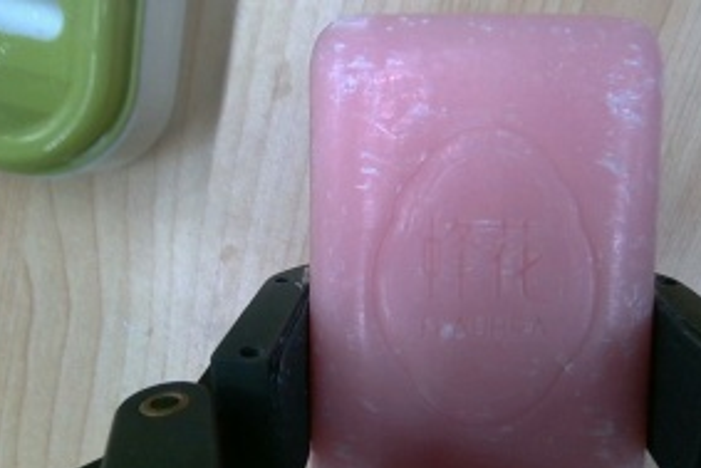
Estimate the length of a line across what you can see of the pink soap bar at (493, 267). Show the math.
Physical size ≈ 4.8 cm
Edges: (313, 265), (652, 269)
Size in pixels = √((652 − 313)² + (269 − 265)²) = 339 px
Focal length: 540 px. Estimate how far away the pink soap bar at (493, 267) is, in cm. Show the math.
Depth = focal length × physical size ÷ size in pixels = 540 × 4.8 ÷ 339 = 7.6 cm
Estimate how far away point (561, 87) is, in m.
0.069
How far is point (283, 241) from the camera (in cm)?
14.1
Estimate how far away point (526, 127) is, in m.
0.070
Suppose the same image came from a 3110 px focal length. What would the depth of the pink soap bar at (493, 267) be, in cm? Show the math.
Depth = focal length × physical size ÷ size in pixels = 3110 × 4.8 ÷ 339 = 44.0 cm
